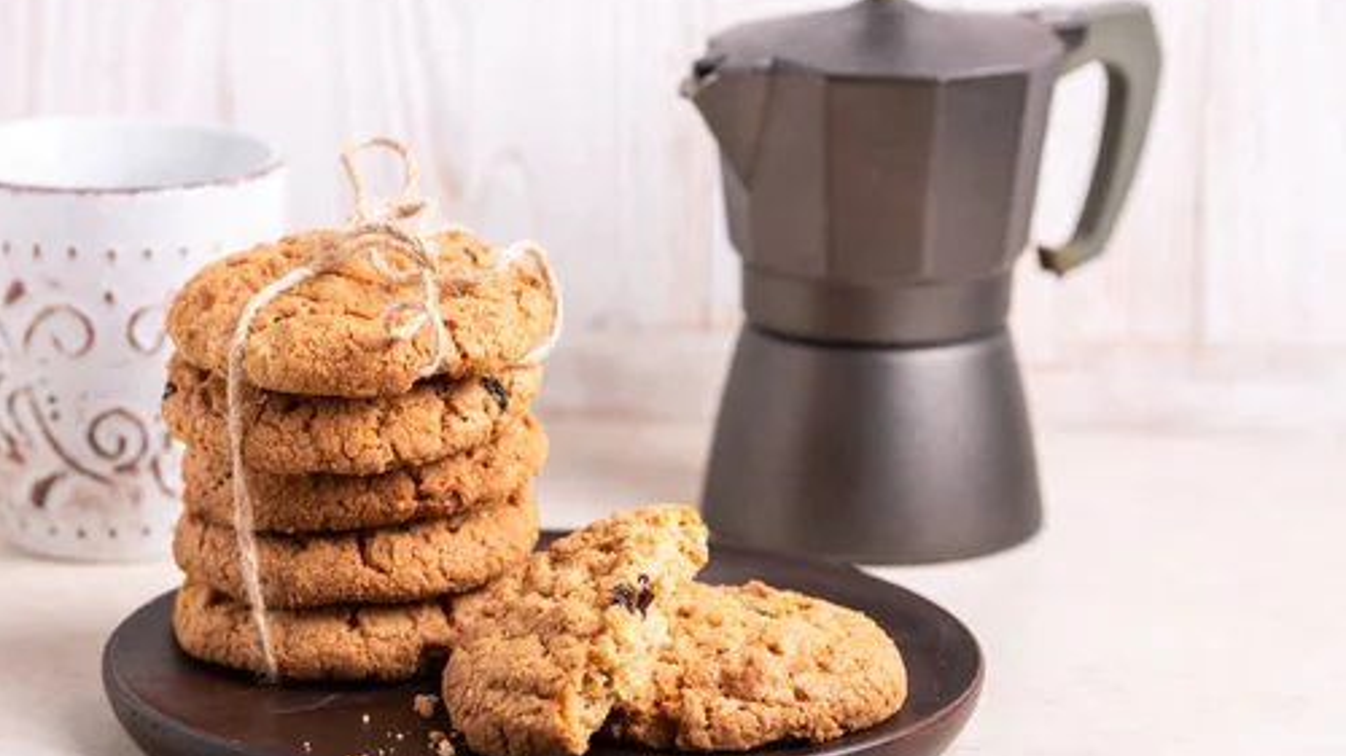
| the green pot handle at (1121, 114)/the oatmeal cookie at (353, 316) farther from lens | The green pot handle. |
| the spot at (1045, 698) camera distance | 823 mm. |
| range to the white ceramic mug at (63, 308) | 888 mm. |
| depth to the stack of cookies at (353, 453) | 780 mm. |
| the spot at (154, 741) camera distance | 774 mm. |
| measured depth of the spot at (397, 291) | 796 mm. |
